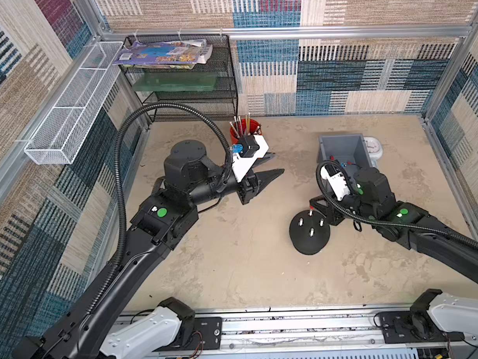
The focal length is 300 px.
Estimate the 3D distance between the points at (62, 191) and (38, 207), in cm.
8.5
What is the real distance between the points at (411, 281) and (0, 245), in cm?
98.9
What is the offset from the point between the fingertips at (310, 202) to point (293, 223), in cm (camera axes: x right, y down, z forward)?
-4.2, 7.3, 6.7
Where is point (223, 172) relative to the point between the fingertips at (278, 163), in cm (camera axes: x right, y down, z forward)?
-10.4, 1.2, -6.9
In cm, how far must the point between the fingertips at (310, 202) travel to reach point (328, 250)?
19.3
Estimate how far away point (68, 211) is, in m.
0.804
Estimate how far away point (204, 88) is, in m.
0.956
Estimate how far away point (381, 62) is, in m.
1.084
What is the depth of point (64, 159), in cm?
65.1
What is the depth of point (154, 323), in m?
0.587
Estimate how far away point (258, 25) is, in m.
0.955
